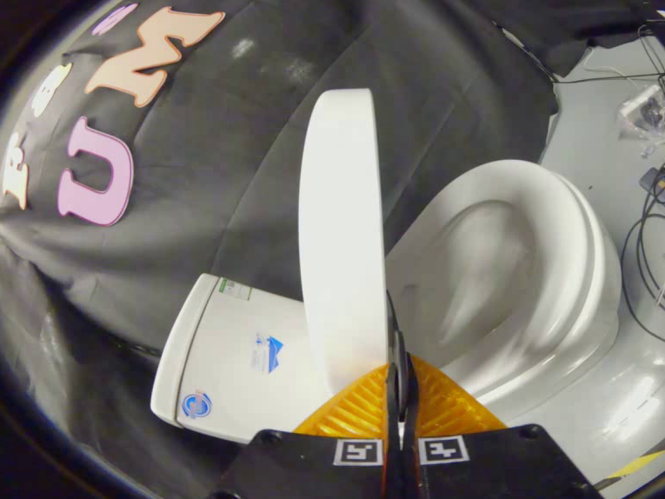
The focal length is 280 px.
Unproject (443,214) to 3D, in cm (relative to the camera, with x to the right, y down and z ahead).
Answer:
(14.5, -5.4, 35.3)

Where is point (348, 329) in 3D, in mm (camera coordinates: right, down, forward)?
(6, 41, 125)

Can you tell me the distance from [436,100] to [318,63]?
0.314m

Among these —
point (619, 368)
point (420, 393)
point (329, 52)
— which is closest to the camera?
point (420, 393)

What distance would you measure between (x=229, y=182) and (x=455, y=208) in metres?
0.508

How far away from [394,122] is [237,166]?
0.384 meters

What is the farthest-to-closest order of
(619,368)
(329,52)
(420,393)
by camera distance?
(329,52), (619,368), (420,393)

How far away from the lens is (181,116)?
1.773 feet

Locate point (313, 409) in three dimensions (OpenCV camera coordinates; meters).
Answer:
(-0.044, 0.266, 0.359)

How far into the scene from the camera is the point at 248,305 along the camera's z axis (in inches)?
19.01

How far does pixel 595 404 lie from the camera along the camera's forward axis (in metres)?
0.226

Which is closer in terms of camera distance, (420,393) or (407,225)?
(420,393)

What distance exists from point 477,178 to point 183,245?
0.669 m

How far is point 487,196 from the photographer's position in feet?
0.942

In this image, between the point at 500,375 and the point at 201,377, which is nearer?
the point at 500,375

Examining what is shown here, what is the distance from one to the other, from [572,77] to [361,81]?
70.7 cm

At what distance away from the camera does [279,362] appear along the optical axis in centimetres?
40.6

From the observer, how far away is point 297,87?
55.7cm

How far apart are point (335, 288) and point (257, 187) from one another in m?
0.571

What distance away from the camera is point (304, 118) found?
1.936 ft

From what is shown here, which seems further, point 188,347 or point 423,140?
point 423,140

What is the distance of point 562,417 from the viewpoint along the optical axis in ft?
0.870

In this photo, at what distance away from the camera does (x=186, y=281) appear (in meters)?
0.687
